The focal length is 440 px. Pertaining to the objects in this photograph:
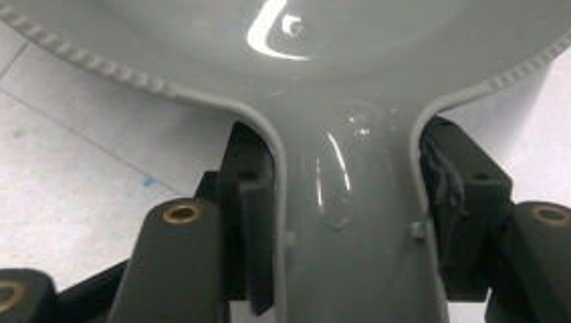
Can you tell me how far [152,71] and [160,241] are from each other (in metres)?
0.033

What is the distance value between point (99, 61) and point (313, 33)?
0.055m

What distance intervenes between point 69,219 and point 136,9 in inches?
2.04

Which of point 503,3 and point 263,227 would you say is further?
point 503,3

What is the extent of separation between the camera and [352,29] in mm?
113

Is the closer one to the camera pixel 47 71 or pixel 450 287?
pixel 450 287

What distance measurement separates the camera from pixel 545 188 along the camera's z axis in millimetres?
117

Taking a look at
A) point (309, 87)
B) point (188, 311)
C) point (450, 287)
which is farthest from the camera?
point (309, 87)

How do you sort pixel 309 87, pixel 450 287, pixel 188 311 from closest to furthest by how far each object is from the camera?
pixel 188 311, pixel 450 287, pixel 309 87

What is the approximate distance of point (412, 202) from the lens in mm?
78

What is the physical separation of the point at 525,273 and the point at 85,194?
0.309 feet

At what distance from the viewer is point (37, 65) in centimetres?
11.2

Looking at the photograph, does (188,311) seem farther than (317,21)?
No

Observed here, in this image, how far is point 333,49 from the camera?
111 millimetres

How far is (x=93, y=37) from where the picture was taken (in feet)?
0.280

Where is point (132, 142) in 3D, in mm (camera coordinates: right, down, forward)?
(-37, -4, 110)

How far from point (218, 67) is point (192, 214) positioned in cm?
4.7

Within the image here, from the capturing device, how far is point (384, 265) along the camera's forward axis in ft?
0.242

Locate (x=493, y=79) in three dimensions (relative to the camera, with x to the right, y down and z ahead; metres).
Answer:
(0.042, -0.017, 0.087)

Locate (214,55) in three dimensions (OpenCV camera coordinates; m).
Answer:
(-0.017, -0.025, 0.107)

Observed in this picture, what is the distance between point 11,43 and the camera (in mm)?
113

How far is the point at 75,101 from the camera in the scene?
111 mm

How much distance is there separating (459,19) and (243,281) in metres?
0.091
